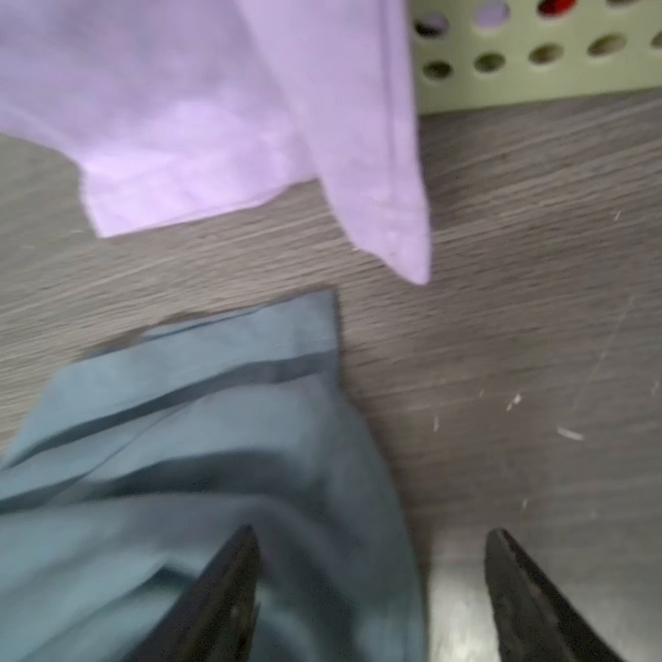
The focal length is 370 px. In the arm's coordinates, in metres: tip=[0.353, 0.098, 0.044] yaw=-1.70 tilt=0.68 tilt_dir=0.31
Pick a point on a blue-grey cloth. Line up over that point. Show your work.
Blue-grey cloth: at (198, 433)
Going straight down, the gripper lands at: (397, 513)
Gap right in the image ≈ -0.070 m
Gap up in the image ≈ 0.023 m
Image right, in the arm's axes = (cos(yaw), sin(yaw)) = (cos(-1.70), sin(-1.70)) = (-0.129, -0.992)
Image up, in the arm's axes = (-sin(yaw), cos(yaw)) = (0.992, -0.129)
Move = gap right * image right + gap up * image up = -0.070 * (-0.129, -0.992) + 0.023 * (0.992, -0.129) = (0.032, 0.066) m
New position = tip + move = (0.353, 0.098) + (0.032, 0.066) = (0.385, 0.164) m
Distance to move = sqrt(0.032^2 + 0.066^2) = 0.073 m
Lined up before moving (within 0.02 m)? 0.073 >= 0.02, so no
